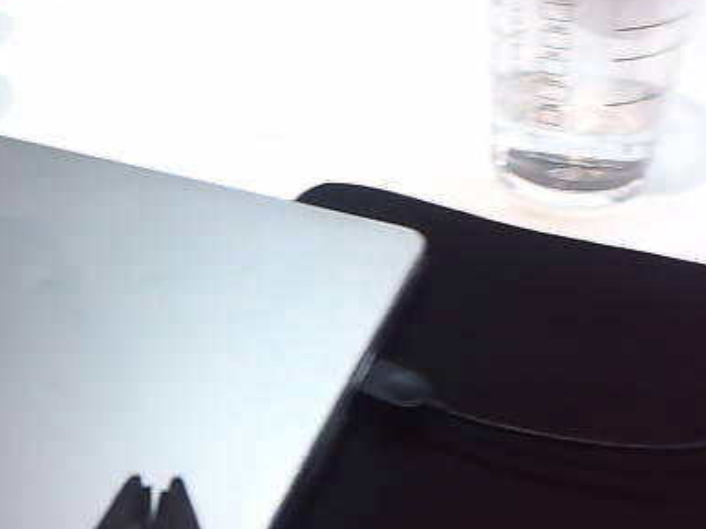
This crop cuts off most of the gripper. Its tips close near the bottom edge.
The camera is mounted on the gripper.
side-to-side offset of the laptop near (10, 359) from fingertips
Looks like 6.8 cm to the left.
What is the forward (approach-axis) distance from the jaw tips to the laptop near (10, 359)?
13.9 cm.
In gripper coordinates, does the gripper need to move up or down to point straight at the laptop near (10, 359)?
It's down in the gripper's frame.
